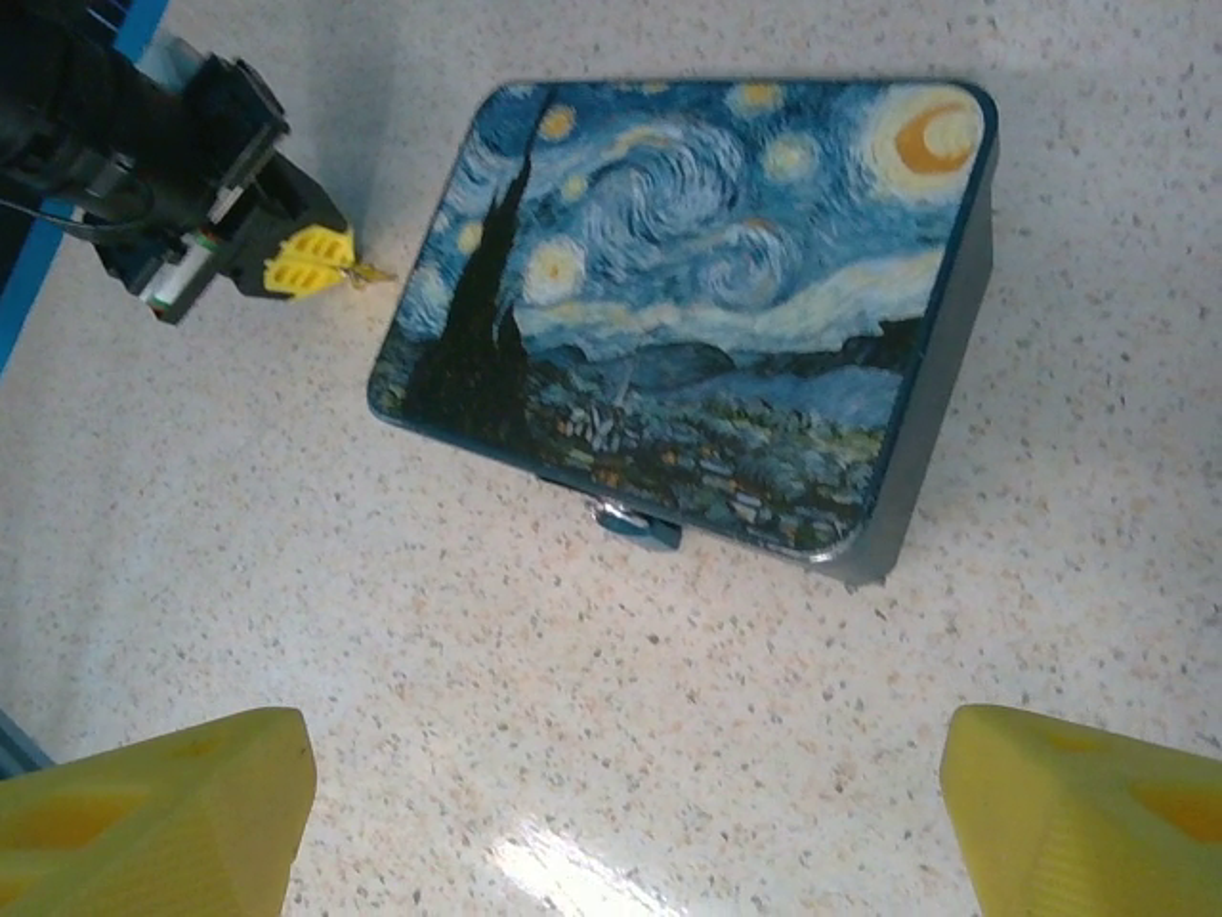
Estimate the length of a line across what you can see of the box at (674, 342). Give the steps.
Real size ≈ 14.2 cm
Edge pixels: (614, 529), (759, 82)
Size in pixels = √((759 - 614)² + (529 - 82)²) = 470 px
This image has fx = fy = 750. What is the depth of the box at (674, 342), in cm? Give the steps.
Depth = focal length · real size / size in pixels = 750 · 14.2 / 470 = 22.7 cm
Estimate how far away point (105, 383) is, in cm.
47.8
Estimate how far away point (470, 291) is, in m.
0.246
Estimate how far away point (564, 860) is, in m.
0.261
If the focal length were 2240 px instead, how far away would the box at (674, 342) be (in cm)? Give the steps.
Depth = focal length · real size / size in pixels = 2240 · 14.2 / 470 = 67.7 cm
